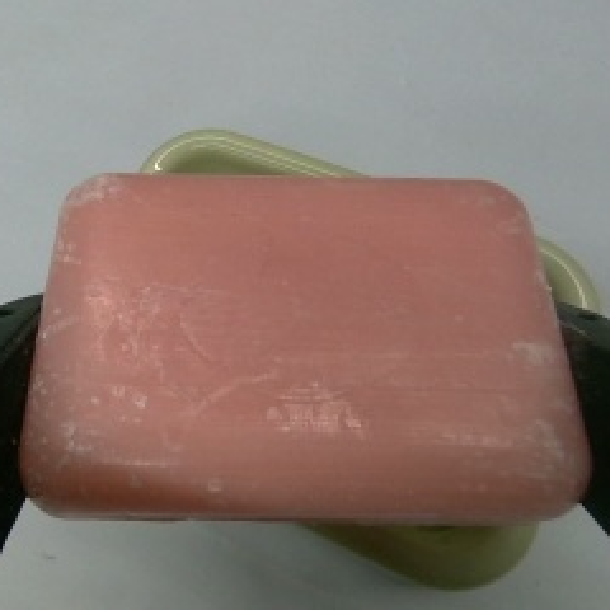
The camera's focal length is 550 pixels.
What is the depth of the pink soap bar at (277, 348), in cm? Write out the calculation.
True span ≈ 7.1 cm
Opposite edges: (38, 344), (564, 354)
Span in pixels = √((564 − 38)² + (354 − 344)²) = 526 px
Distance from the camera = focal length × true span / span in pixels = 550 × 7.1 / 526 = 7.4 cm
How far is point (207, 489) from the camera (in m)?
0.07
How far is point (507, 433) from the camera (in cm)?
6.9
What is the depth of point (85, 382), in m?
0.07
